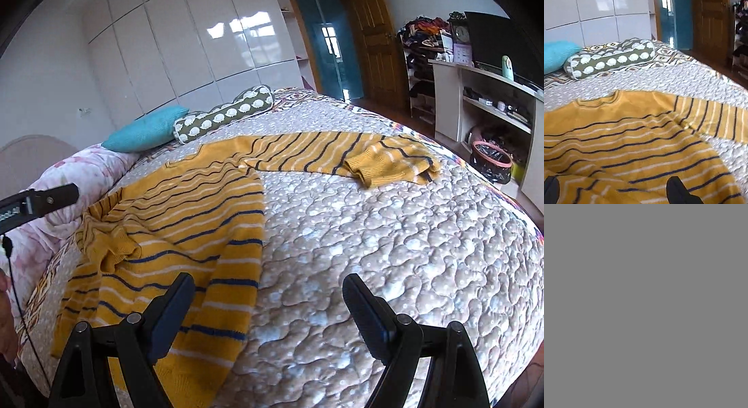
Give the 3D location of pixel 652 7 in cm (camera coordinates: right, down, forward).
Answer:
(16.1, -144.4, 236.0)

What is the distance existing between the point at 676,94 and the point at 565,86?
1.392 ft

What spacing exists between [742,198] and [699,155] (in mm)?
111

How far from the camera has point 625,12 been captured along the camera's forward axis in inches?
76.29

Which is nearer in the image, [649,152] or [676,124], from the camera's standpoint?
[649,152]

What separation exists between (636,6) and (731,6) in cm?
131.8

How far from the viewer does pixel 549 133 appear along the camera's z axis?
0.371 meters

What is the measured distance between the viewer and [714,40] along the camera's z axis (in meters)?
2.585

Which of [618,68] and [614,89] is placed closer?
[614,89]

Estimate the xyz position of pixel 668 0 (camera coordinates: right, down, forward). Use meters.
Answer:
(0.488, -1.876, 2.783)

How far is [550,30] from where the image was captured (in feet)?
5.584

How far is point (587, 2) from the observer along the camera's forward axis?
1.713 m

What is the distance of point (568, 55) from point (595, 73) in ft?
0.509

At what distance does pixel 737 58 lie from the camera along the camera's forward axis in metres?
2.126

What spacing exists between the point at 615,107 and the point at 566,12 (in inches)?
71.78

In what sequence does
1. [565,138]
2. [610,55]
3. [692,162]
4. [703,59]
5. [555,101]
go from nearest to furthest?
1. [692,162]
2. [565,138]
3. [555,101]
4. [610,55]
5. [703,59]

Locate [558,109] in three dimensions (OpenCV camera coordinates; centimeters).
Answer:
(-25.4, 1.5, 46.0)

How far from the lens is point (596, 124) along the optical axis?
1.246ft

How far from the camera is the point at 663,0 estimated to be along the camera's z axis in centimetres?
276.6

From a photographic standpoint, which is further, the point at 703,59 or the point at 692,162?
the point at 703,59

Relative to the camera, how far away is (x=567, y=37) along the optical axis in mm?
1839

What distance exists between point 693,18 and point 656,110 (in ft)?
10.368

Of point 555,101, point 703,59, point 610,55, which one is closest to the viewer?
point 555,101
